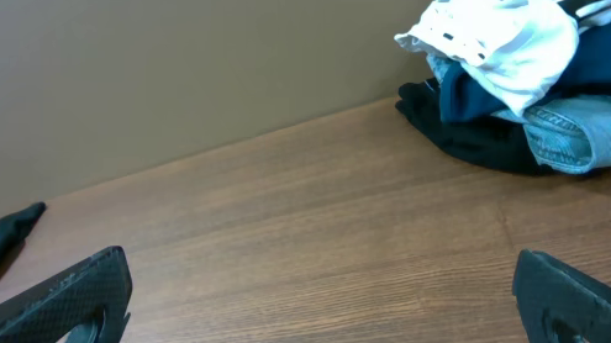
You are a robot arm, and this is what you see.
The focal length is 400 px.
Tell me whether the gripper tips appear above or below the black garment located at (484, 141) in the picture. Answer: Below
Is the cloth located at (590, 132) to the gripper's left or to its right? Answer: Right
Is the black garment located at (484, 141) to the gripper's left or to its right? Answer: Right
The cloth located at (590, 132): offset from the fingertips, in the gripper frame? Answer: 19.6 cm to the right, 6.2 cm down and 20.1 cm forward
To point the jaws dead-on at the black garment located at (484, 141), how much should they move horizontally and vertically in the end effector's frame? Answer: 14.3 cm to the right and 10.2 cm down
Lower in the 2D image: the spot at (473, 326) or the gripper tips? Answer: The spot at (473, 326)
